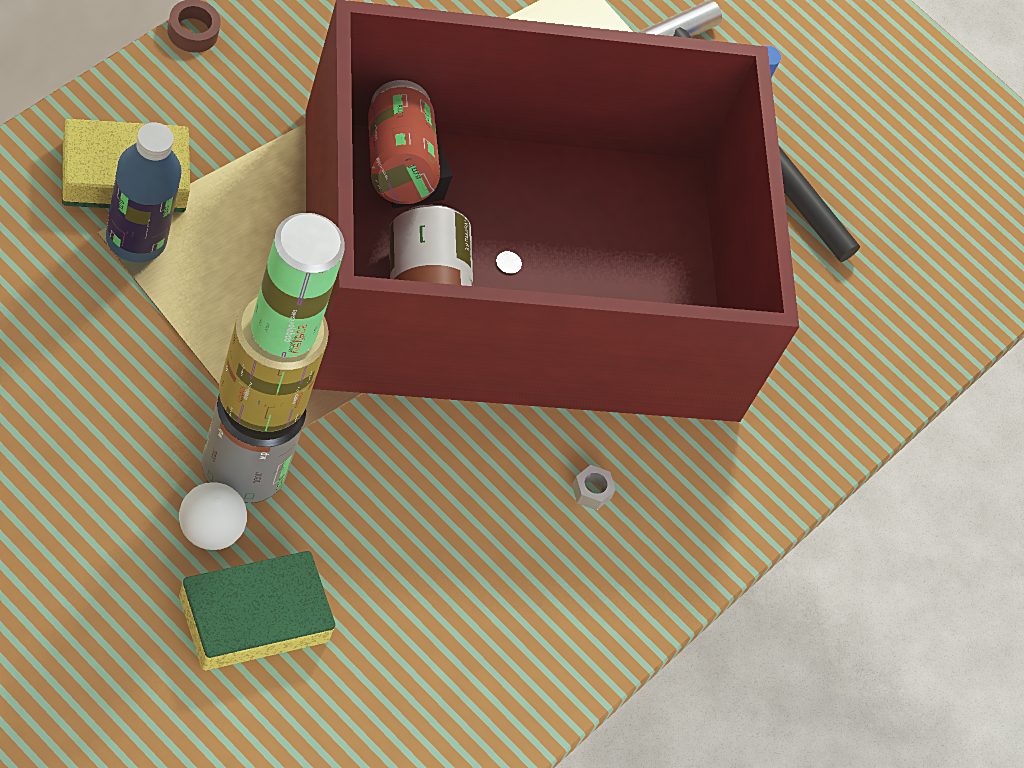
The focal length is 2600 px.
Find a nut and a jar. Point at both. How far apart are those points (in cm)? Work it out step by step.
Nut: at (598, 479), depth ≈ 230.6 cm
Jar: at (403, 143), depth ≈ 227.3 cm
Offset across the image ≈ 34.1 cm
Depth offset = 230.6 - 227.3 = 3.3 cm
Total distance = √(offset across the image² + depth offset²) = √(34.1² + 3.3²) = 34.3 cm
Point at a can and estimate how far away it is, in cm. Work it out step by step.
Location: (266, 378)
Opposite edges: (228, 352), (314, 380)
Size in pixels = √((314 - 228)² + (380 - 352)²) = 90 px
Physical size ≈ 7.1 cm
Depth = focal length × physical size / size in pixels = 2600 × 7.1 / 90 = 205.1 cm
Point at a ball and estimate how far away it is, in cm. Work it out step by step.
Location: (213, 516)
Opposite edges: (179, 516), (246, 516)
Size in pixels = 246 - 179 = 67 px
Physical size ≈ 5.5 cm
Depth = focal length × physical size / size in pixels = 2600 × 5.5 / 67 = 213.4 cm
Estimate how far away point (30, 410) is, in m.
2.221
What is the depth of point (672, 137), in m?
2.480
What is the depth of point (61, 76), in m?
2.933
